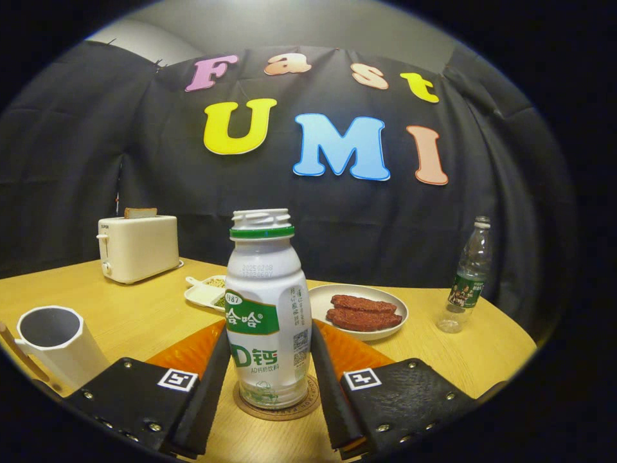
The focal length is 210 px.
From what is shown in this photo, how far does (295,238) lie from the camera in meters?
0.702

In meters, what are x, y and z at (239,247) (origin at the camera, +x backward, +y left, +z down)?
(-0.104, 0.035, 0.009)

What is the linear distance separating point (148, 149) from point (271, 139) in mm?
653

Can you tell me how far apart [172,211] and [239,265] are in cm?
84.6

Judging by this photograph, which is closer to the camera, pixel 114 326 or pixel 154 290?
pixel 114 326

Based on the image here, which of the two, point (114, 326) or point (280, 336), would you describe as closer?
point (280, 336)

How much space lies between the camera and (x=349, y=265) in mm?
687

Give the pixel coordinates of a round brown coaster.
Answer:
[306,406]

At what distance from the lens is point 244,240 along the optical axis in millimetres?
101

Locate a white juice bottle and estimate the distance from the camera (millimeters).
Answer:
(268, 302), 97 millimeters

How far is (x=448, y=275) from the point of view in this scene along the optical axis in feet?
2.108

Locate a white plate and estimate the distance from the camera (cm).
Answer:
[319,299], 34.7 cm

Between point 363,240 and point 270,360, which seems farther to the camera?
point 363,240

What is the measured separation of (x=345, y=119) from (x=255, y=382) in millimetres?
821

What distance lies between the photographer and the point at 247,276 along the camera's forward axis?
0.099m

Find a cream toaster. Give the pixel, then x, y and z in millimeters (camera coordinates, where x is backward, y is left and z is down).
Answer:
(137, 247), at (-359, 379, 39)

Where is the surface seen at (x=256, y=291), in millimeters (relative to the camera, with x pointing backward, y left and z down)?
(-97, 25, 34)

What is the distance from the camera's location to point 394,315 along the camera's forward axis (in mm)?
273

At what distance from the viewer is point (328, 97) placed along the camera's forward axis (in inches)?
25.83

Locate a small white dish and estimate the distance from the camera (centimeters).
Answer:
(204, 292), 34.0 centimeters

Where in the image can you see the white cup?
(53,341)

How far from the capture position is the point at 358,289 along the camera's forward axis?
14.65 inches

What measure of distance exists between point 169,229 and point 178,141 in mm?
562
